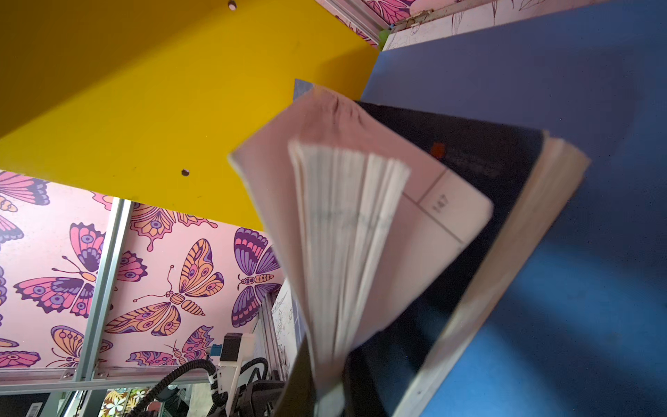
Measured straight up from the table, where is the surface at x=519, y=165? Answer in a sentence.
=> Its height is 3.7 cm.
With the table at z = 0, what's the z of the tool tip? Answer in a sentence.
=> The drop is 5.7 cm.
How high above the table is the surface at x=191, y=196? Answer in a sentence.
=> It's 11.9 cm up.
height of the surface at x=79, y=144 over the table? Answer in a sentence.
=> Its height is 19.7 cm.
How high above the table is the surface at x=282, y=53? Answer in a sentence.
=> Its height is 8.3 cm.
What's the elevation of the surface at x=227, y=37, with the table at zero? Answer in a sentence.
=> Its height is 12.4 cm.
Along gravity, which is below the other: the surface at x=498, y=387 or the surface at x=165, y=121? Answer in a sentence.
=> It's the surface at x=498, y=387.
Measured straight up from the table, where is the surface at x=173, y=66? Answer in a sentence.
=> It's 15.4 cm up.
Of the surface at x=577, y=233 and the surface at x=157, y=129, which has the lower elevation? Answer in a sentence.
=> The surface at x=577, y=233 is lower.
